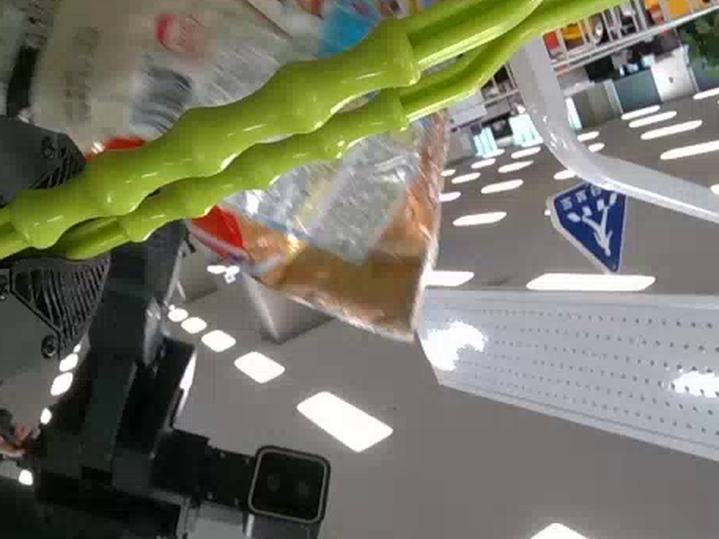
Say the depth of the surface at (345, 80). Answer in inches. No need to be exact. The surface at (345, 80) sits about 5 inches away.
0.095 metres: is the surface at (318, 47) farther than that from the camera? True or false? True
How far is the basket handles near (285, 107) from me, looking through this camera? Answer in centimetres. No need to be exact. Looks like 12 centimetres.
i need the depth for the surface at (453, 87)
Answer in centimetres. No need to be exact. The surface at (453, 87) sits about 14 centimetres away.
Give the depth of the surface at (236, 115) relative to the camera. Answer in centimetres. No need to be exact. Depth: 12 centimetres.
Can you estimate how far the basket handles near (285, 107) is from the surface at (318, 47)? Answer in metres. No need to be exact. Approximately 0.13 metres.
